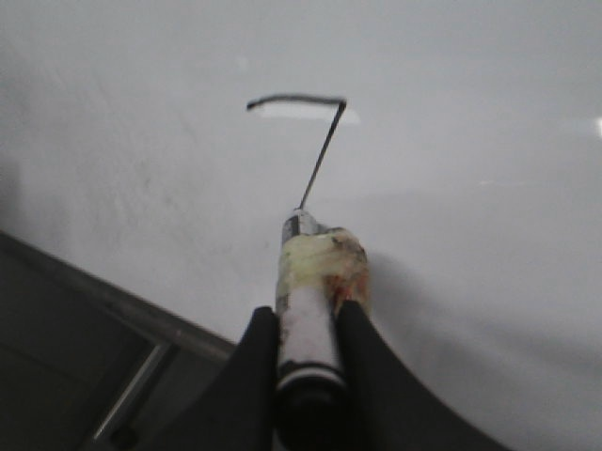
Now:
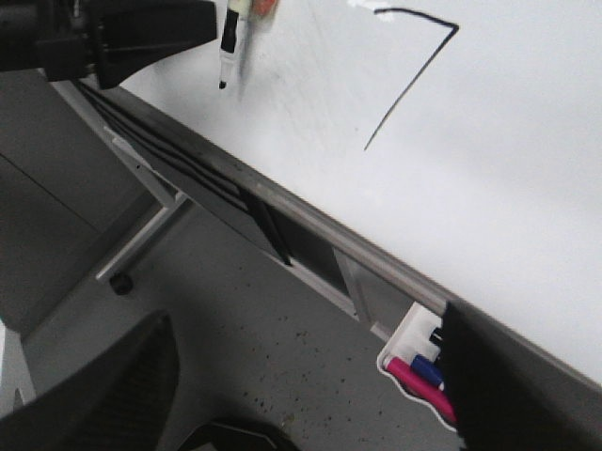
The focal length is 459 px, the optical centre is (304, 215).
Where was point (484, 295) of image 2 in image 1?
out of view
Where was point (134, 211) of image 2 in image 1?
[126, 356]
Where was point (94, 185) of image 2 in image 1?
[78, 338]
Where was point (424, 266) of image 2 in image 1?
hidden
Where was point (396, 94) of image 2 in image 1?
[298, 199]
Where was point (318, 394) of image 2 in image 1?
out of view
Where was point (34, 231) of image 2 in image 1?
[18, 403]
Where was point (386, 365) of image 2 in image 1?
out of view
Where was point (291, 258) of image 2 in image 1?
hidden
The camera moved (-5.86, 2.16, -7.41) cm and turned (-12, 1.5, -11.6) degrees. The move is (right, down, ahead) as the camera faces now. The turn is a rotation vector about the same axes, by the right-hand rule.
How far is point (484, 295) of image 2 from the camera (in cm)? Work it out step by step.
In image 1: out of view, so can't triangulate
Depth ≈ 27.9 cm
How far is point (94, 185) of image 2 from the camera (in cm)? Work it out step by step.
In image 1: (78, 338)
Lens distortion: small
Without the rotation = (78, 338) rotated by (12, -1.5, 11.6) degrees = (58, 193)
Parallax in x = 58 - 94 = -36 px
Pixels from centre = 58 - 304 = -246 px
Depth = (focal length * move right - pixels from centre * move ahead) / parallax = (459 * (-5.86) - (-246) * (-7.41)) / (-36) = (-2689.74 - 1822.86) / (-36) = -4512.6 / (-36) = 125.4 cm
